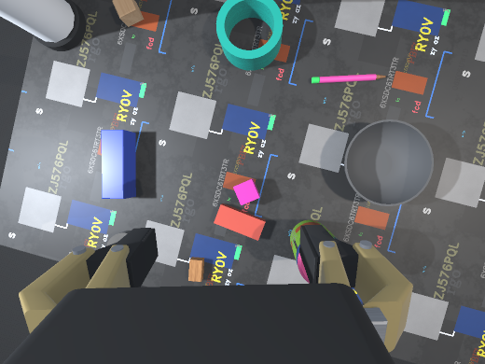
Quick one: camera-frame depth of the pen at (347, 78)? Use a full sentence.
The depth of the pen at (347, 78) is 42.5 centimetres.
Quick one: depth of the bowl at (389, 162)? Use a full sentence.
The depth of the bowl at (389, 162) is 43.0 centimetres.
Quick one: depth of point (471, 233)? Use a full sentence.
The depth of point (471, 233) is 42.5 centimetres.
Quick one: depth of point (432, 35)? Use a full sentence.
The depth of point (432, 35) is 41.8 centimetres.
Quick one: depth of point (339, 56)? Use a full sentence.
The depth of point (339, 56) is 43.4 centimetres.
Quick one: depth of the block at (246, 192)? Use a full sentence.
The depth of the block at (246, 192) is 42.7 centimetres.
